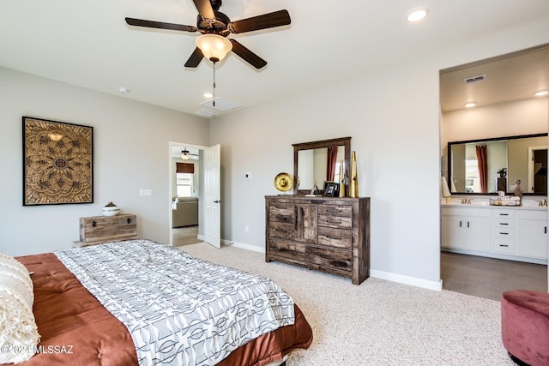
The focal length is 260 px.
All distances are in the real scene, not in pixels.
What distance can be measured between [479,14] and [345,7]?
1228 millimetres

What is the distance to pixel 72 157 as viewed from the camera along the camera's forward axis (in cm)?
386

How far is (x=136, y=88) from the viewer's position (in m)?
4.06

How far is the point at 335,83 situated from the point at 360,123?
756mm

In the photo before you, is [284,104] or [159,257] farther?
[284,104]

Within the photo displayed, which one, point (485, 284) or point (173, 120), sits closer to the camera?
point (485, 284)

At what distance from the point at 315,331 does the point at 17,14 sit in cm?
386

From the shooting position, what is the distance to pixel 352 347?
195cm

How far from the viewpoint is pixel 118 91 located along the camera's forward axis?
418 centimetres

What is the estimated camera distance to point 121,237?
13.2ft

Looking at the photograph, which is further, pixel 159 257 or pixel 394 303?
pixel 394 303

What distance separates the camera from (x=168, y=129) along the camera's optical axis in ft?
16.7

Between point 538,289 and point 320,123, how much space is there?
3.40 meters

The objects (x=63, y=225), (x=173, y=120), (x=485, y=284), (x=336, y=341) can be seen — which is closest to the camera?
(x=336, y=341)

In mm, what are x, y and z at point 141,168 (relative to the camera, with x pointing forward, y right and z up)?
(4668, -2425, 265)

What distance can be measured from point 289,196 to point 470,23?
2.80m

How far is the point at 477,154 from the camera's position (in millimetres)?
4801

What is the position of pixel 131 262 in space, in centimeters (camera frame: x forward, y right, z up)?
(195, -108, -60)

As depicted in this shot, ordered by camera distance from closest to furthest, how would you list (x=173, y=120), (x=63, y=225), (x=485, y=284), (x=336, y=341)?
(x=336, y=341) < (x=485, y=284) < (x=63, y=225) < (x=173, y=120)

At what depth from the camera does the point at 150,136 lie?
15.8ft

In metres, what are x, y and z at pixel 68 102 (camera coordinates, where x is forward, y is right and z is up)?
(3.88, -3.12, 1.22)

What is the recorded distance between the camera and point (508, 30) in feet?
8.51

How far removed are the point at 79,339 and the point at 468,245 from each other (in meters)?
5.45
